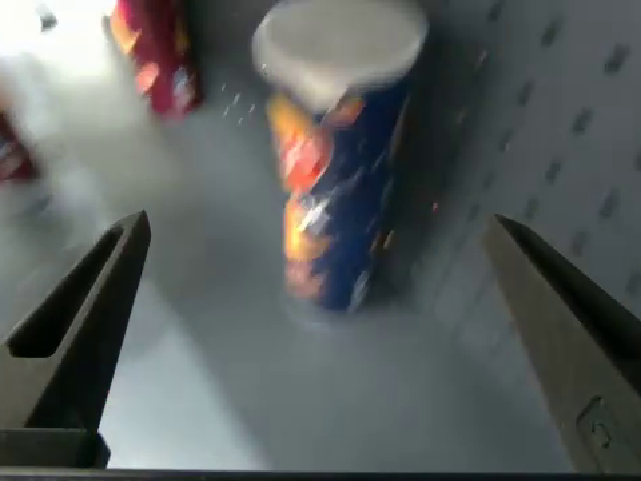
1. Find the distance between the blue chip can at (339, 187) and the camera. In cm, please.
Roughly 21.8 centimeters
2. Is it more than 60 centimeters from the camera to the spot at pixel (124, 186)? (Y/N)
N
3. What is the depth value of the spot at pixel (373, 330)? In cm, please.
Roughly 32.9 centimeters
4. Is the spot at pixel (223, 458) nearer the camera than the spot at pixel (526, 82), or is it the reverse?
The spot at pixel (526, 82)
